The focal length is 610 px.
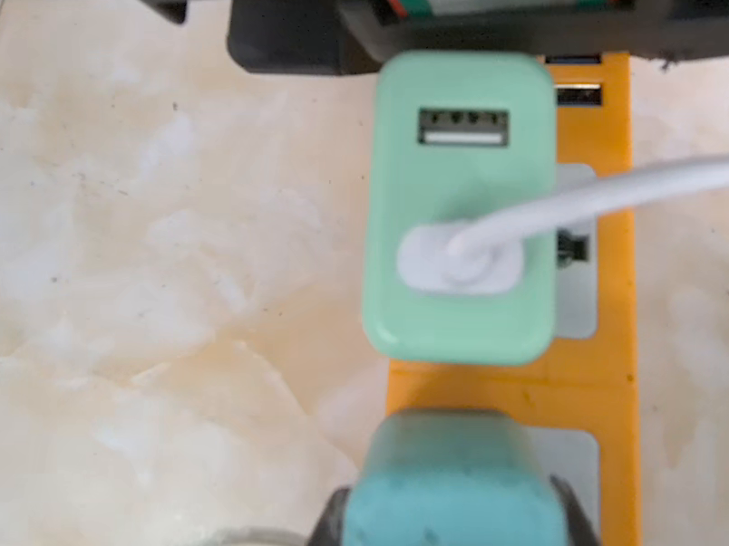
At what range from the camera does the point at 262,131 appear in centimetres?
17.1

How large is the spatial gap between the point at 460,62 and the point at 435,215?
0.072 ft

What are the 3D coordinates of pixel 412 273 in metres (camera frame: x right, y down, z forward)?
(0.007, 0.000, 0.085)

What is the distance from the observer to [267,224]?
0.550 ft

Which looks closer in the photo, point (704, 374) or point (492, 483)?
point (492, 483)

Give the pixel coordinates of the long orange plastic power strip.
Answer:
(536,388)

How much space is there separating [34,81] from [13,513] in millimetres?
103

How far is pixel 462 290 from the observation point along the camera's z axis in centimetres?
8.3

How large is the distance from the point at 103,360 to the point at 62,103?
0.07 m

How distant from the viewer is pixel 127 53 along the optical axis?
0.18m

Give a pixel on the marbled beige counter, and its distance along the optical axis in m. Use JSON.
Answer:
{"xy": [158, 246], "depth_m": 0.169}

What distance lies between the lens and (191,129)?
0.567 ft

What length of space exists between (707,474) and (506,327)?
103 millimetres

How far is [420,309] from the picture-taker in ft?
0.28

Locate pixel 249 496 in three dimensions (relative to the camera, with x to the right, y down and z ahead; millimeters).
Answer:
(-26, 49, 159)

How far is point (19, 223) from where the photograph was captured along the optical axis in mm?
173

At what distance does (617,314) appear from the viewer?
12.1 centimetres

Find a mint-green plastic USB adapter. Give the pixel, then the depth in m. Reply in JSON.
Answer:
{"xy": [461, 207], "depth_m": 0.085}

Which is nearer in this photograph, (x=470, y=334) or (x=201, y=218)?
(x=470, y=334)
